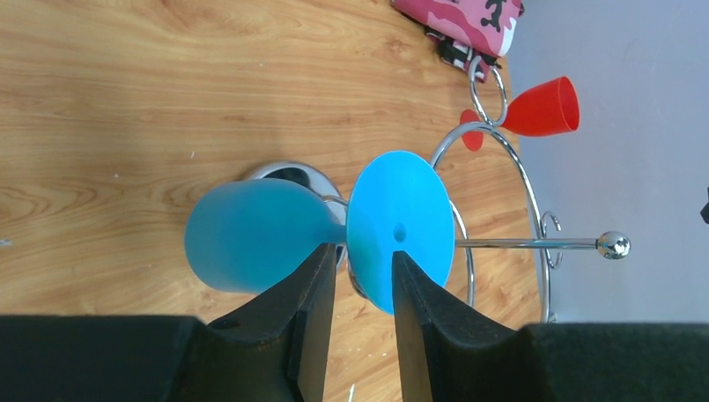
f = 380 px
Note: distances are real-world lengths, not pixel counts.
Input: Estimate the distance that separates the spot at pixel (x=684, y=62) and the spot at pixel (x=144, y=147). No need to be exact. Reply in plain English.
Output: Straight line: 33 in.
Input: In this picture, how far from the camera is the spot at pixel (x=144, y=147)? No need to be exact. Reply in plain English.
Output: The camera is 13 in from the spot at pixel (x=144, y=147).
Input: How far is the spot at pixel (x=36, y=101) from me, looking through this camera? No need to be exact. Reply in plain English.
Output: I'd estimate 11 in.
